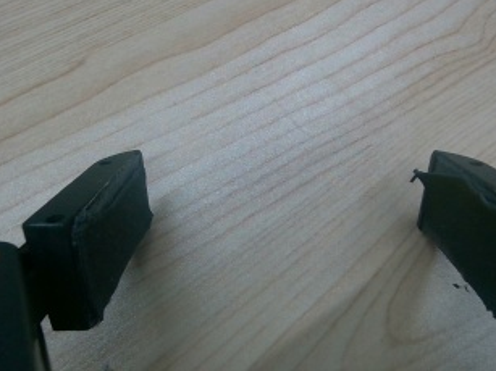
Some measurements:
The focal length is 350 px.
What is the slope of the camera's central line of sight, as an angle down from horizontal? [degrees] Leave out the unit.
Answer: 68
